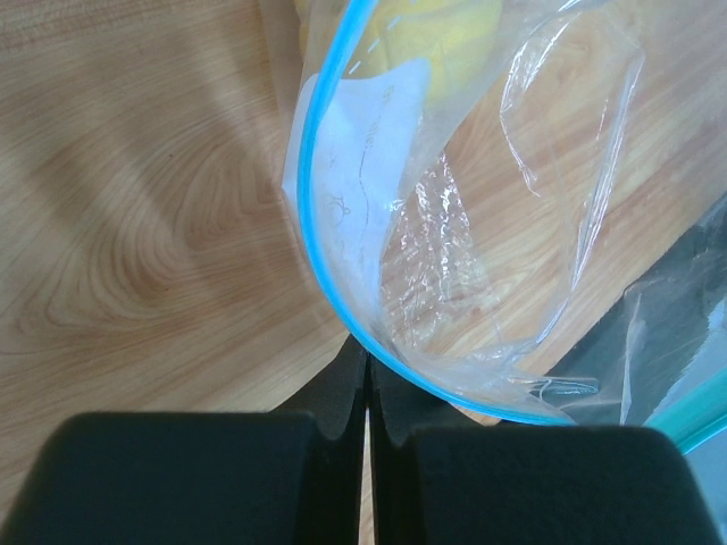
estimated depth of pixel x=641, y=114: 11.0 in
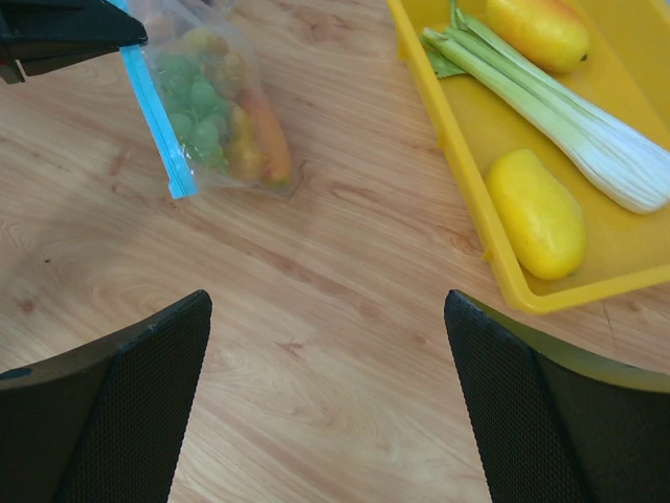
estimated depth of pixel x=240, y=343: 14.0 in
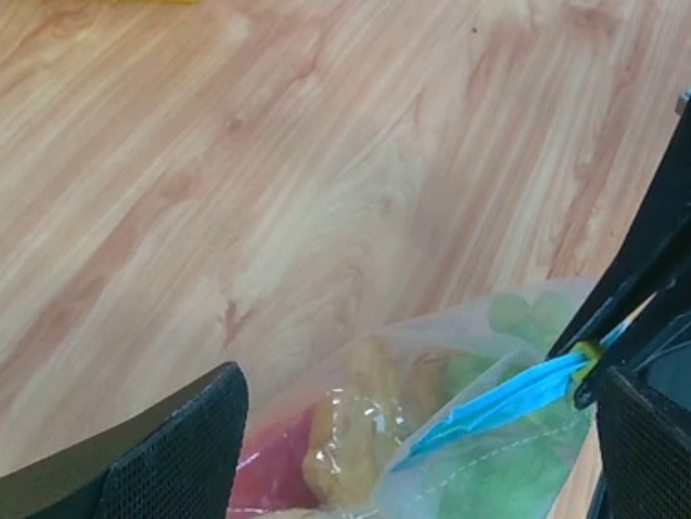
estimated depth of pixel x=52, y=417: 11.9 in
